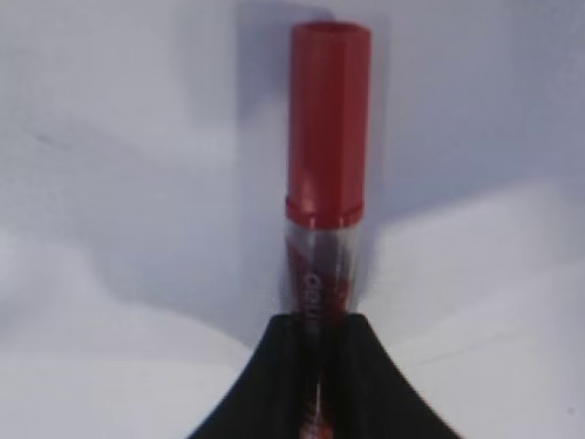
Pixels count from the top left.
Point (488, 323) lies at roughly 4.9 inches from the camera.
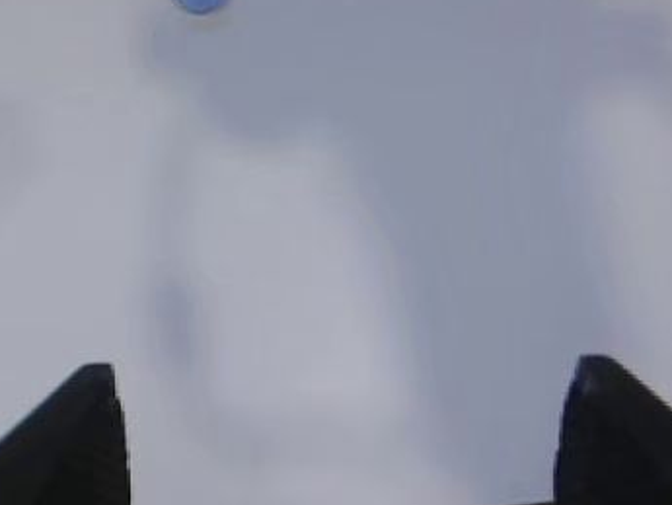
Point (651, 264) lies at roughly 12.2 inches from the camera.
